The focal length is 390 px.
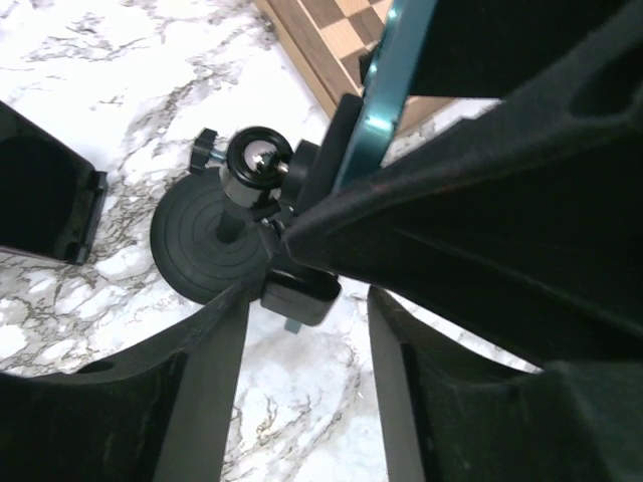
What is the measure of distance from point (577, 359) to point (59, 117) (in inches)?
13.94

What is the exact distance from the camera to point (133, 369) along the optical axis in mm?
74

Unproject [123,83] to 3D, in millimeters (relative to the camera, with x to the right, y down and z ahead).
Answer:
(-161, -130, 312)

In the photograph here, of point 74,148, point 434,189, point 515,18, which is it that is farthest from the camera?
point 74,148

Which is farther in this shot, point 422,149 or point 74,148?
point 74,148

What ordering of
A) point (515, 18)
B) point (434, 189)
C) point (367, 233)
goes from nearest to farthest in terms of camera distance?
point (434, 189)
point (367, 233)
point (515, 18)

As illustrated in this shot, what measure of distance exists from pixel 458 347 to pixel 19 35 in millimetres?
381

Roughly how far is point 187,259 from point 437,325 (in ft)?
0.75

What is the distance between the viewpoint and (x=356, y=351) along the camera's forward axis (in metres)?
0.34

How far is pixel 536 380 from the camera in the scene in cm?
3.7

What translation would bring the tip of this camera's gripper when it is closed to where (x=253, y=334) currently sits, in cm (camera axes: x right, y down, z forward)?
(-5.0, 5.3, 16.6)

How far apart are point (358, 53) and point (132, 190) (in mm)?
225

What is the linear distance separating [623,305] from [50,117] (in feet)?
1.18

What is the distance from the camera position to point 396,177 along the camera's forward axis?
7.1 cm

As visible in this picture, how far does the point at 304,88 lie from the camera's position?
357 millimetres

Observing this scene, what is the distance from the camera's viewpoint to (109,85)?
0.31m

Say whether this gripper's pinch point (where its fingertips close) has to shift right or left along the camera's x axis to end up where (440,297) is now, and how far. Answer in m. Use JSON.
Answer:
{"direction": "right", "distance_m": 0.033}

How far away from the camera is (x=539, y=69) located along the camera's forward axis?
12.3cm

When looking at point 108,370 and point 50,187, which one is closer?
point 108,370

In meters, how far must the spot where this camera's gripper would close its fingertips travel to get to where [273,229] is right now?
0.04

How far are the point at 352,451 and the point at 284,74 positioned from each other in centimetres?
33.1

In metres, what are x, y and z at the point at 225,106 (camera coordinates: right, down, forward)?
(-0.084, -0.118, 0.334)

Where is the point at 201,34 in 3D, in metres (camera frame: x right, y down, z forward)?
(-0.106, -0.182, 0.336)

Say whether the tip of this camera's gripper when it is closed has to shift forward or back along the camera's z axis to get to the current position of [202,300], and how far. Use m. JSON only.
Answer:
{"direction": "forward", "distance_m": 0.142}

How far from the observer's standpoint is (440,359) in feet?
0.26

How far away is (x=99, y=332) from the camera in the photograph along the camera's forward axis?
0.28 metres

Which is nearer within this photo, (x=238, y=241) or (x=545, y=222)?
(x=545, y=222)
